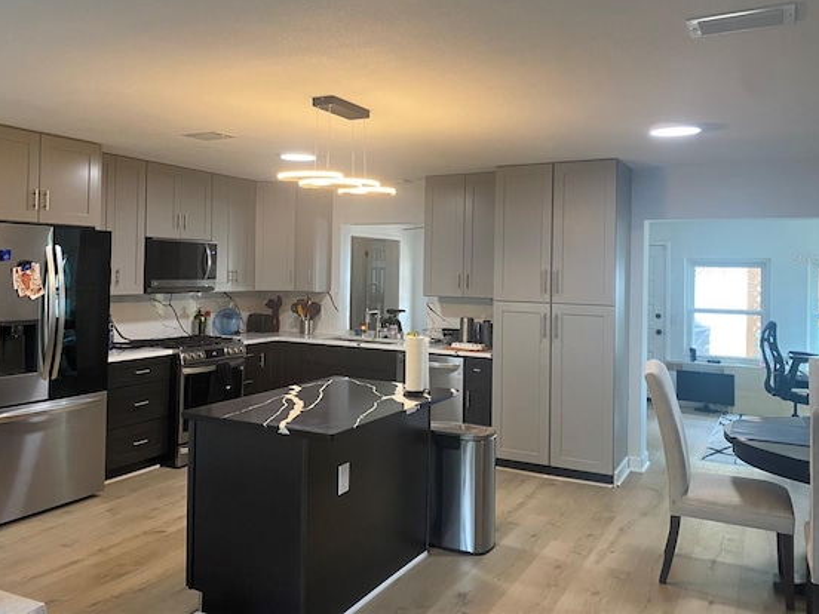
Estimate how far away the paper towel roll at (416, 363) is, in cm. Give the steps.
Edges: (417, 334), (416, 394)
Real size ≈ 31.1 cm
Apparent size = √((417 - 416)² + (394 - 334)²) = 60 px
Focal length ≈ 700 px
Depth = focal length · real size / apparent size = 700 · 31.1 / 60 = 362.8 cm
